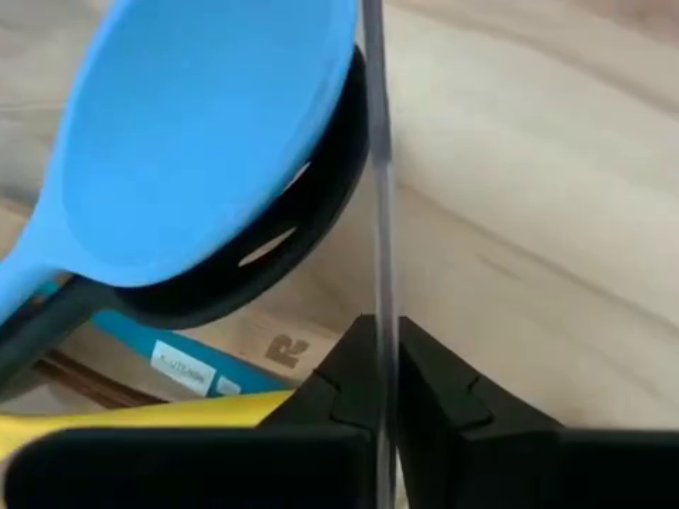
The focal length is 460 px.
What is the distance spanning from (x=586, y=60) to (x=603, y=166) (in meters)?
0.036

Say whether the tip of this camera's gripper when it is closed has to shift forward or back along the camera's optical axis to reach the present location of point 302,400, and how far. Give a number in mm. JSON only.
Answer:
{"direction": "back", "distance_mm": 45}

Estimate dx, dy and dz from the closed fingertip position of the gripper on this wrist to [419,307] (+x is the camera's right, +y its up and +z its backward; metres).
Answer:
(0.019, -0.001, -0.062)

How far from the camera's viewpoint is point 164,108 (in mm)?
89

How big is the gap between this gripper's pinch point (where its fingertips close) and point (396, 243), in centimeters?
6.7

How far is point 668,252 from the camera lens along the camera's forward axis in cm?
14.9

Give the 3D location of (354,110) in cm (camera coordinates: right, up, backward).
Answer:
(0.3, 2.7, -8.6)

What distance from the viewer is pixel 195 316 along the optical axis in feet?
0.326

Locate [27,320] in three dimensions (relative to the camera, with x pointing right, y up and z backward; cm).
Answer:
(-7.7, -1.6, -11.2)

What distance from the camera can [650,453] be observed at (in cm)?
3.4

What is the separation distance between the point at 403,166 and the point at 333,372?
11.2 cm

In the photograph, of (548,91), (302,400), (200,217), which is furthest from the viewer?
(548,91)

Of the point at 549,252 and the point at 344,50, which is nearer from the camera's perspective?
the point at 344,50

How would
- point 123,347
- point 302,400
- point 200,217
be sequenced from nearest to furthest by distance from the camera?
point 302,400, point 200,217, point 123,347

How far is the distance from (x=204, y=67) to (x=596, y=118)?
13.0 centimetres

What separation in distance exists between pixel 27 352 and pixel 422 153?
0.446ft

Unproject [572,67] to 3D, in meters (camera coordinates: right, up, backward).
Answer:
(0.078, 0.063, -0.153)

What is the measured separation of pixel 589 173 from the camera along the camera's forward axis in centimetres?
15.4

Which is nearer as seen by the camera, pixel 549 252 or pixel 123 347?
pixel 549 252

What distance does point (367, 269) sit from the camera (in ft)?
0.573

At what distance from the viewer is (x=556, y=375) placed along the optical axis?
0.526 ft

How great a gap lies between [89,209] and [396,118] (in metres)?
0.111

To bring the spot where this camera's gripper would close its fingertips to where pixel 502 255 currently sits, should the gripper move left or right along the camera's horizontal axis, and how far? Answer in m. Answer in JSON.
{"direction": "right", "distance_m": 0.047}

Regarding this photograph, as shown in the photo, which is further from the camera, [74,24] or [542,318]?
[74,24]

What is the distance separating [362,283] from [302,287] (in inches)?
0.97

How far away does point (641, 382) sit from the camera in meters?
0.154

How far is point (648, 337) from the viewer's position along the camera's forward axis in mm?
152
